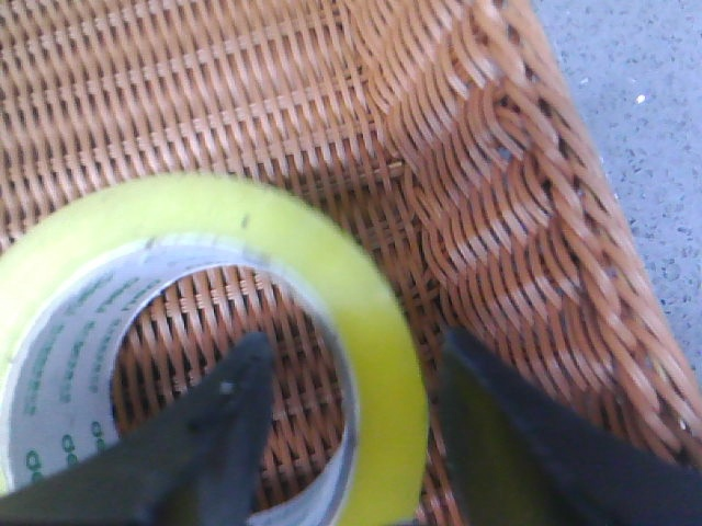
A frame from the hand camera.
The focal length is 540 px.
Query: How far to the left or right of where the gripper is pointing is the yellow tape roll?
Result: That's 64 millimetres to the left.
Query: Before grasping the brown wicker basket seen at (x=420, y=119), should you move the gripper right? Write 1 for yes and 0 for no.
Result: 1
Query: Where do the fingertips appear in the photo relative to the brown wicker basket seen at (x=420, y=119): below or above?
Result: The fingertips appear below the brown wicker basket seen at (x=420, y=119) in the photo.
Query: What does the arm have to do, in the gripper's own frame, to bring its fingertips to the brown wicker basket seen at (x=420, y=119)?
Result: Shift 24 millimetres to the right, 47 millimetres up and 80 millimetres forward.
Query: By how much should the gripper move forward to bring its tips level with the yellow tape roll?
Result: Roughly 24 millimetres ahead of the tips.
